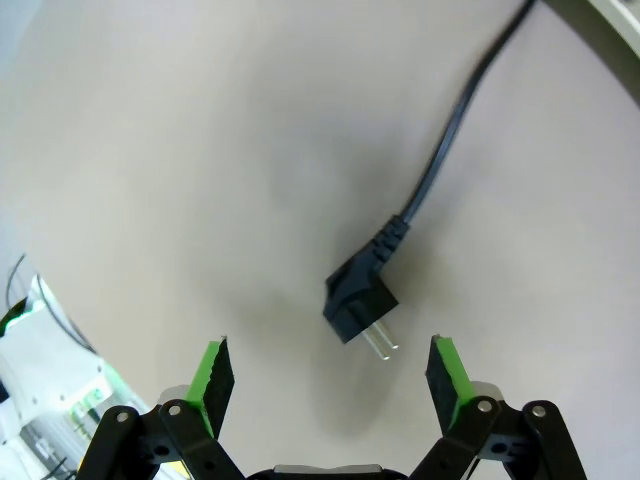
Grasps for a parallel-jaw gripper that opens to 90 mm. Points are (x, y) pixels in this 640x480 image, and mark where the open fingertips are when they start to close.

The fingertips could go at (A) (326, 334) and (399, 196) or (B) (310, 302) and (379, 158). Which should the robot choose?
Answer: A

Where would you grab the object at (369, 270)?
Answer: [[339, 211], [422, 271]]

